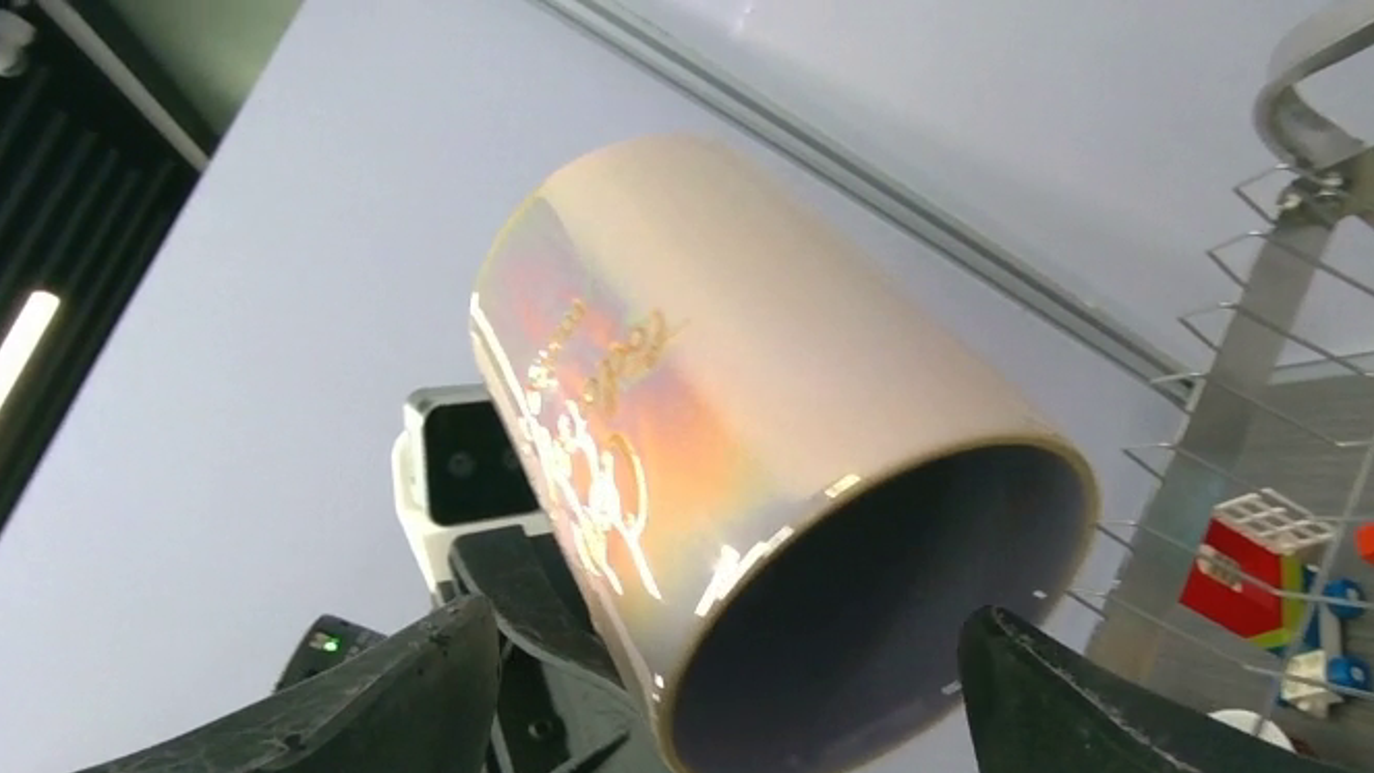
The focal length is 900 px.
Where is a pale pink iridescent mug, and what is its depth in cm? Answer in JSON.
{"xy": [813, 492], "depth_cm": 12.0}
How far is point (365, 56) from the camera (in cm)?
78.0
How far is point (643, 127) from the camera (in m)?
0.843
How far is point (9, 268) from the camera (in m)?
2.162
